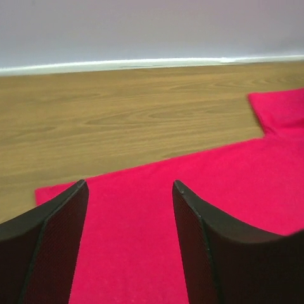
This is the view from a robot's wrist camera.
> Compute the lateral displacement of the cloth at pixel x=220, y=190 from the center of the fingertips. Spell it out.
Right: fourteen centimetres.
